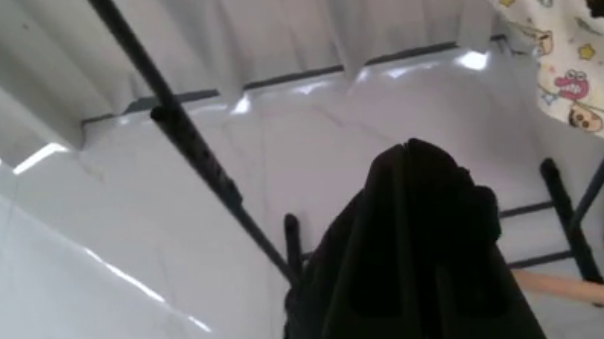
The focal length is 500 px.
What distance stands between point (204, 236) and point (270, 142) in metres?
0.34

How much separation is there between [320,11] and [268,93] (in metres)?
0.34

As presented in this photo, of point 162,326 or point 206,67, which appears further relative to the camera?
point 206,67

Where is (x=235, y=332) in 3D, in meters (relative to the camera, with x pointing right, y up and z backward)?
(-0.162, -0.408, -1.262)

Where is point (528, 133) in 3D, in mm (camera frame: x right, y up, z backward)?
(653, 105, -1356)

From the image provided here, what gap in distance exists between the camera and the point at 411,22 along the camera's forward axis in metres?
1.51

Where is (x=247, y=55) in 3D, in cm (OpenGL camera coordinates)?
(-16.4, 35.6, -158.8)

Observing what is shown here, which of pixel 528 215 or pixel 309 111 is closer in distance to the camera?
pixel 528 215

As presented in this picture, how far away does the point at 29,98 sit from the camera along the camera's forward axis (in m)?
1.53

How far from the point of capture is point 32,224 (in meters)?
1.56

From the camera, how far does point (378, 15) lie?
1.49 meters

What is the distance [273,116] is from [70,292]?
751 millimetres

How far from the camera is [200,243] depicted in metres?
1.41

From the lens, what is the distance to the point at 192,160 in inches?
29.88

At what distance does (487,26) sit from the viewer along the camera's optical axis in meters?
1.46

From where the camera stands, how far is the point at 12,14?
138.6cm

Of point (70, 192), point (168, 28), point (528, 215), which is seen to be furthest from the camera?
point (70, 192)

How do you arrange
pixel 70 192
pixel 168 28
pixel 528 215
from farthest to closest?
pixel 70 192
pixel 168 28
pixel 528 215

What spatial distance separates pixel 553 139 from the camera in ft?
4.35

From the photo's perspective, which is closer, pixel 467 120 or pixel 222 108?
pixel 467 120

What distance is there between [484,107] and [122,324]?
1172mm

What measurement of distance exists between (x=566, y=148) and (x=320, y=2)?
799 millimetres

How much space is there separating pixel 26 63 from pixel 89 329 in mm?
767
